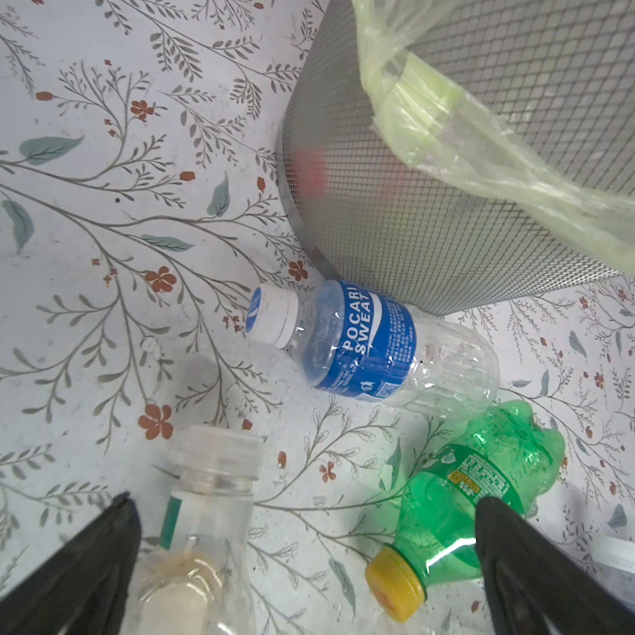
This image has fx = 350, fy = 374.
**Question:** Looking down the gripper's axis, how far ahead of the tips is the Pocari Sweat bottle at [360, 344]? A rough figure will do.
**Answer:** Approximately 0.10 m.

**Question:** Question for the scene: gripper goes 0.04 m ahead in its facing direction — is the green bottle at [465, 511] still beyond it?
**Answer:** Yes.

**Question:** gripper axis vs the Pocari Sweat bottle at [360, 344]: inside 0.01 m?
**Answer:** No.

**Question:** Is the green bottle at [465, 511] on the gripper's right or left side?
**Answer:** Right.

